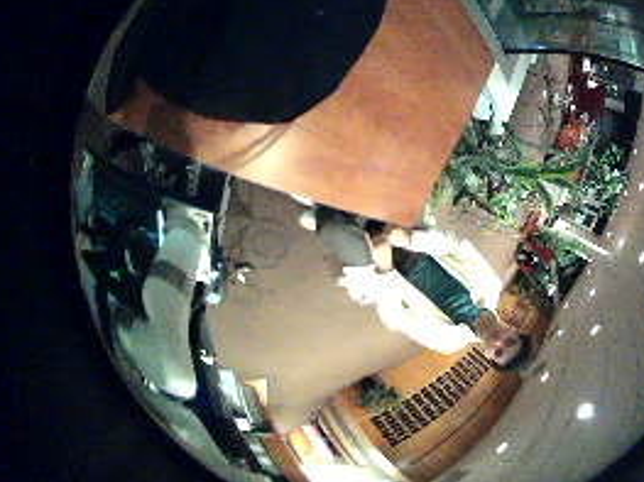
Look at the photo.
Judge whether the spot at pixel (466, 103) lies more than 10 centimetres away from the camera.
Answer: yes
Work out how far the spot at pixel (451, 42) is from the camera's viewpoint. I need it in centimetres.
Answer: About 18.3 centimetres.
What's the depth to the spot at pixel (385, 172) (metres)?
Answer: About 0.363 metres from the camera.
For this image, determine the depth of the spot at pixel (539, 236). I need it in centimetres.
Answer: About 227.8 centimetres.
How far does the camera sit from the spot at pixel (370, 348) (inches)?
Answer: 109.5 inches or so.
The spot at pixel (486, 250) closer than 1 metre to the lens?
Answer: no
